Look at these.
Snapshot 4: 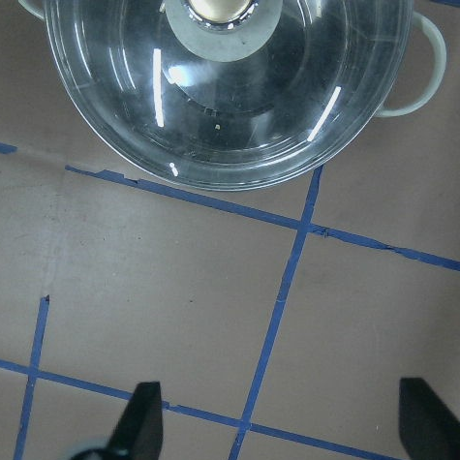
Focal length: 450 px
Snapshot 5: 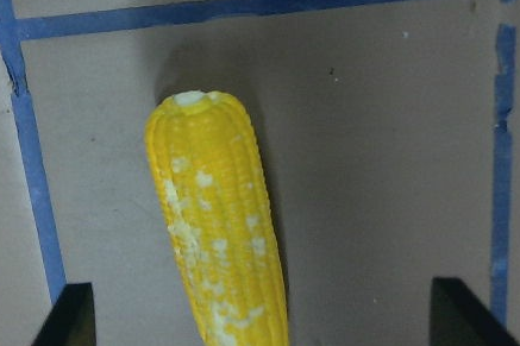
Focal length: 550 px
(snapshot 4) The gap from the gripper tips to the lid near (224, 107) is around 11.6 inches.
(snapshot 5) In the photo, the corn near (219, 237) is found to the left of the gripper.
